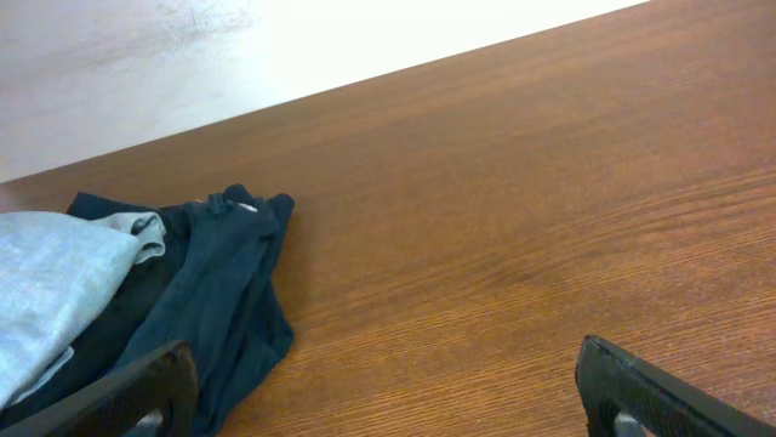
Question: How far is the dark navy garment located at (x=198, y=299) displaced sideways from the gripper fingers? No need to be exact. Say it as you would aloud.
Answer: Five inches to the left.

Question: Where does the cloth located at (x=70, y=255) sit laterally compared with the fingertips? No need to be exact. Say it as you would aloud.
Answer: Eight inches to the left.

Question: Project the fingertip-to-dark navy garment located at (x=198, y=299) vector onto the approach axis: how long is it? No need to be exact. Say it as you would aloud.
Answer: Five inches.

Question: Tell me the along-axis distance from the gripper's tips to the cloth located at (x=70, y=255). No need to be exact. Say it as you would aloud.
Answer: Six inches.

